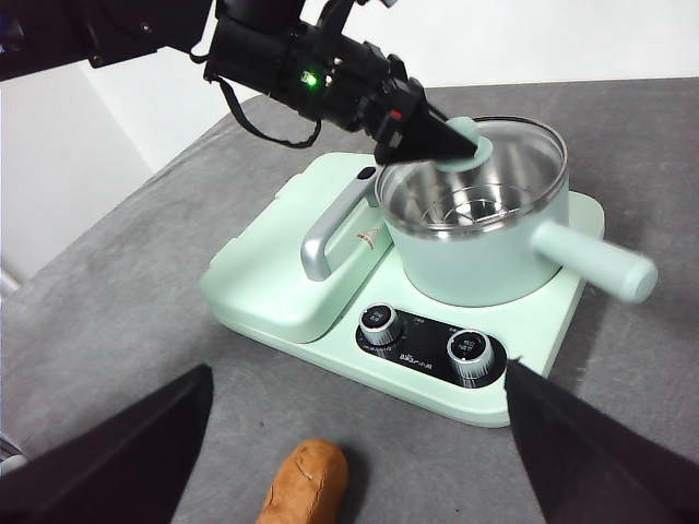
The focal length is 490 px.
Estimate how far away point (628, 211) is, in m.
0.517
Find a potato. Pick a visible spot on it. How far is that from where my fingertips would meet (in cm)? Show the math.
Where the fingertips would meet: at (362, 378), depth ~ 12.3 cm
Potato: at (306, 487), depth ~ 36.4 cm
Ahead = object depth - fingertip depth = 36.4 - 12.3 = 24.1 cm
Right of the fingertips ~ -3.9 cm
Down from the fingertips ~ 13.8 cm
Straight-line distance = sqrt(ahead**2 + right**2 + down**2) = sqrt(24.1**2 + (-3.9)**2 + 13.8**2) = 28.0 cm
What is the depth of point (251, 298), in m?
0.474
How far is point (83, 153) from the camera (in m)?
1.474
